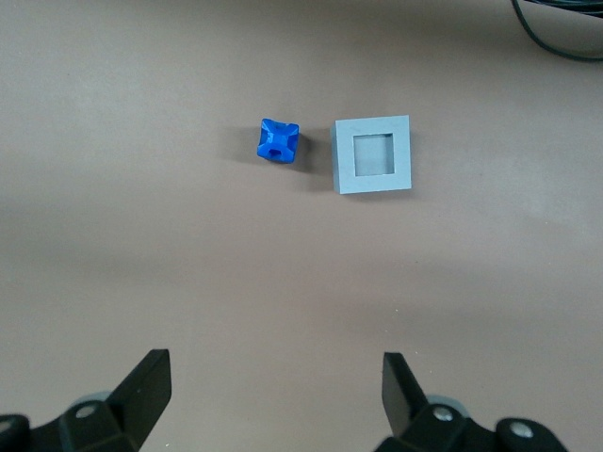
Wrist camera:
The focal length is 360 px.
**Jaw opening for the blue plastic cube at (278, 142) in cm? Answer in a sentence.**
Edge to edge, the blue plastic cube at (278, 142) spans 4.5 cm.

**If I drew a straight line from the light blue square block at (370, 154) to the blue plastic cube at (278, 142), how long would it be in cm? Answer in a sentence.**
Measured point to point, the light blue square block at (370, 154) and the blue plastic cube at (278, 142) are 11.8 cm apart.

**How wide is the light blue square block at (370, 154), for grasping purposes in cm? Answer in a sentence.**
The light blue square block at (370, 154) has a width of 9.5 cm.

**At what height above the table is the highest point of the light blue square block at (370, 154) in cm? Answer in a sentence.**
Measured up from the table, the highest point of the light blue square block at (370, 154) is at 7.8 cm.

